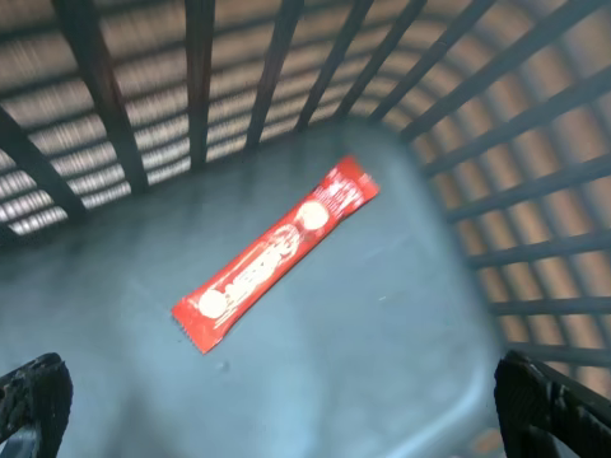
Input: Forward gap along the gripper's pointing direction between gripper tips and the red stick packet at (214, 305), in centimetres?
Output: 12.8 centimetres ahead.
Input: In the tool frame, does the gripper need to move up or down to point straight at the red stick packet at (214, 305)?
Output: In the end effector's frame, the vertical direction toward the red stick packet at (214, 305) is down.
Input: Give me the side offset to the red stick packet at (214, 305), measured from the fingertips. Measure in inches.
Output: Roughly 1.6 inches left for the red stick packet at (214, 305).
